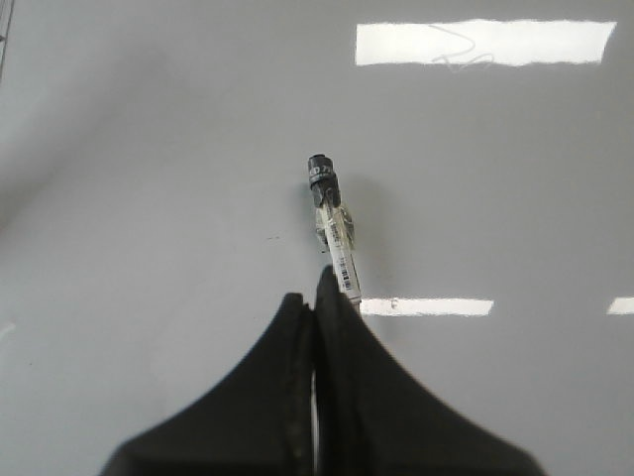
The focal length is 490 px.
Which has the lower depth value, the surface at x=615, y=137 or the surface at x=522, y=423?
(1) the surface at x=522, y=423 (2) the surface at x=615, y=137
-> 1
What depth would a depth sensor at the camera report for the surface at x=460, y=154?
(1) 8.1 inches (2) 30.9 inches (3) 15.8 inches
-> 3
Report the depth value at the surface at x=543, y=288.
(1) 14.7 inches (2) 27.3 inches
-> 1
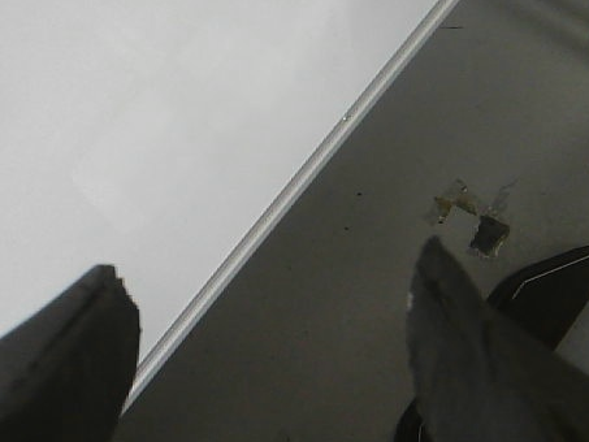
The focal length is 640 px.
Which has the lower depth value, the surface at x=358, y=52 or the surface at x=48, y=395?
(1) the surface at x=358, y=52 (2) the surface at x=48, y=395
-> 2
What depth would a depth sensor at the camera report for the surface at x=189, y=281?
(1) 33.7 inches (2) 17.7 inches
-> 2
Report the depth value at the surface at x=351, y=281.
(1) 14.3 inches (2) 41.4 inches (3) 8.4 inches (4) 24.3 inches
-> 2
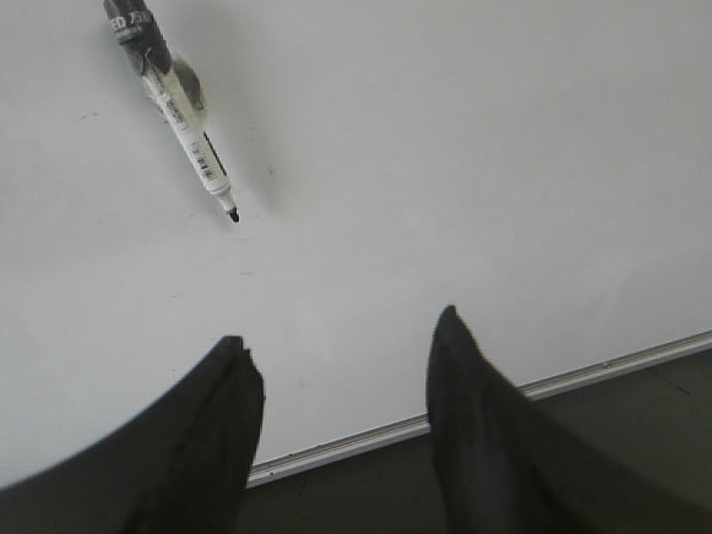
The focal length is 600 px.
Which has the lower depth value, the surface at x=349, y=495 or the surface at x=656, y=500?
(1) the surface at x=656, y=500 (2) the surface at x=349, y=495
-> 1
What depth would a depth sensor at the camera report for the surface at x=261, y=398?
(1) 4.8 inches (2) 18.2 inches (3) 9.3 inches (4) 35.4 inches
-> 1
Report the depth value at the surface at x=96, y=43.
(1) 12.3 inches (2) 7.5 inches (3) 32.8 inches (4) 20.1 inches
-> 1
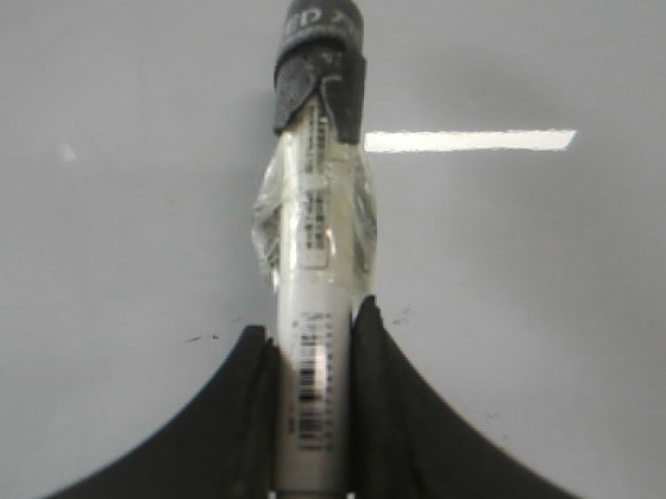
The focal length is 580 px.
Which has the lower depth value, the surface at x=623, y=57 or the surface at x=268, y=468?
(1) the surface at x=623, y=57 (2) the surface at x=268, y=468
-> 2
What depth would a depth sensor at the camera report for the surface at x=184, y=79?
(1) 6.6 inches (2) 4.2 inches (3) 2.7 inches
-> 1
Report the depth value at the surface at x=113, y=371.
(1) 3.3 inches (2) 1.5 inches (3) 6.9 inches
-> 3
